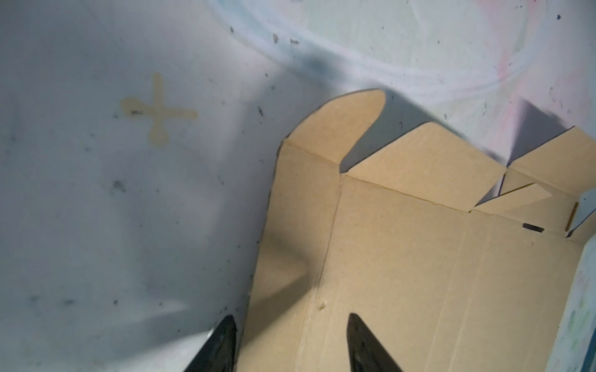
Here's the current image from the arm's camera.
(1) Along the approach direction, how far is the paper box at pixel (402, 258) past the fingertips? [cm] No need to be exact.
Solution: 4
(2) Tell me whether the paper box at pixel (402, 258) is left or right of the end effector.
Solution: right
